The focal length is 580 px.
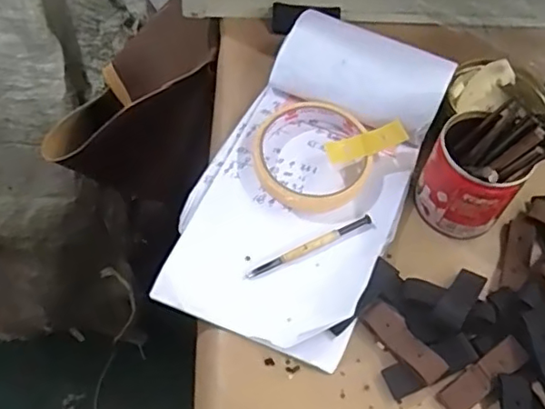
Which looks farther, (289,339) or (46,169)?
(46,169)

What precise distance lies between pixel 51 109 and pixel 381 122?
0.544 m

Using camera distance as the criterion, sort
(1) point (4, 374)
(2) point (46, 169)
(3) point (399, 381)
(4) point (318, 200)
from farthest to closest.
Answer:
(1) point (4, 374)
(2) point (46, 169)
(4) point (318, 200)
(3) point (399, 381)

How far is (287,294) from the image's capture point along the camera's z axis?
38.1 centimetres

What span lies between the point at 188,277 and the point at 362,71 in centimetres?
20.7

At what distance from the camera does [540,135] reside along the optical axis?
36.8cm

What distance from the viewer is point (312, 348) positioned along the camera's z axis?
362 millimetres

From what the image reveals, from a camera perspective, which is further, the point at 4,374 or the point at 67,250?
the point at 4,374

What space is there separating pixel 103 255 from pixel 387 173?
0.540 meters

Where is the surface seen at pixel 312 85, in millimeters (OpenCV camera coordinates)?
(31, -93, 457)

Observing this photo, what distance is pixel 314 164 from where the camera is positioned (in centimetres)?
43.7

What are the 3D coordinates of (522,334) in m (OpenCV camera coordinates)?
(0.160, 0.083, 0.363)

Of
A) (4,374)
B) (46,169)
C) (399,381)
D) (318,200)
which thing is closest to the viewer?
(399,381)

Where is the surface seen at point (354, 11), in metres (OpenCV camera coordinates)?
(0.078, -0.182, 0.546)

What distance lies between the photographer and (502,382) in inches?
14.02

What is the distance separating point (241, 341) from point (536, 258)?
8.72 inches

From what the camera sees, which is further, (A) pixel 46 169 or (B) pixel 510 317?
(A) pixel 46 169

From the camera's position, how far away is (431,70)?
1.445ft

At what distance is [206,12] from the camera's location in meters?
0.530

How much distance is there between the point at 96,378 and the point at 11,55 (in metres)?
0.560

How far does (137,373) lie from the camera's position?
105.9 cm

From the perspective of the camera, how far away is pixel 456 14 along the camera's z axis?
549mm

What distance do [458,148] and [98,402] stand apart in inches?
33.22
